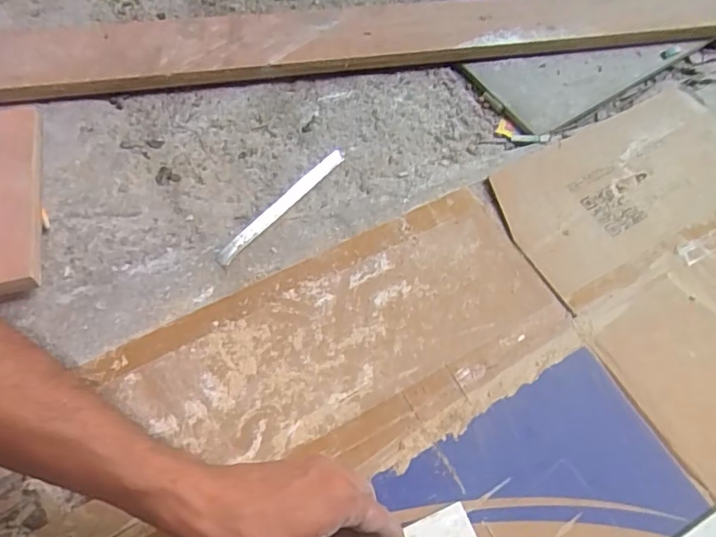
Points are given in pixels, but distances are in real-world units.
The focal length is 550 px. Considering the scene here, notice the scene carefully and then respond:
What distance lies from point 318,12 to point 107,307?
0.43 metres

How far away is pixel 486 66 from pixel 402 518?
527 mm

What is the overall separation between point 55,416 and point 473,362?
32.3 cm

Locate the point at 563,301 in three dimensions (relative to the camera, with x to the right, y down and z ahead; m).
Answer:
(0.189, 0.031, 0.510)

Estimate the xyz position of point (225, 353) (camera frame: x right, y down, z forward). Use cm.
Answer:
(-11.2, 7.2, 47.0)

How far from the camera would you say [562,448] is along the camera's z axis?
0.45m

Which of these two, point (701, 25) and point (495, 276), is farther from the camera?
point (701, 25)

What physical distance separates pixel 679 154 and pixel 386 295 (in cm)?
37.3

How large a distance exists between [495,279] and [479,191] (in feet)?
0.34

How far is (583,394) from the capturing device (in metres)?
0.47

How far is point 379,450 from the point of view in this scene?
0.44m

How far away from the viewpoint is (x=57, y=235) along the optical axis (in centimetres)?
52.1

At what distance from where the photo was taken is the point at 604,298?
512 millimetres

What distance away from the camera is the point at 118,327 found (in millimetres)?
492

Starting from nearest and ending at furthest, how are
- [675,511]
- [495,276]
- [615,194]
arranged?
[675,511]
[495,276]
[615,194]

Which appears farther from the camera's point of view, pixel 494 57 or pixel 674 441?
pixel 494 57

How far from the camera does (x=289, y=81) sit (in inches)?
25.62

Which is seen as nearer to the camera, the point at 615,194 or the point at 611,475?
the point at 611,475

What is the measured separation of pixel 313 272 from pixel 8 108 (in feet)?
1.23

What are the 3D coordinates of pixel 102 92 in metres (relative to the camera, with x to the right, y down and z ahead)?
(-0.279, -0.192, 0.604)

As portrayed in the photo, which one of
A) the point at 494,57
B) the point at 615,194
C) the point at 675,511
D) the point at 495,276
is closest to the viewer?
the point at 675,511

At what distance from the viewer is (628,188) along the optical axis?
1.914 feet

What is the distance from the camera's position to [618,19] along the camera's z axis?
0.70 m
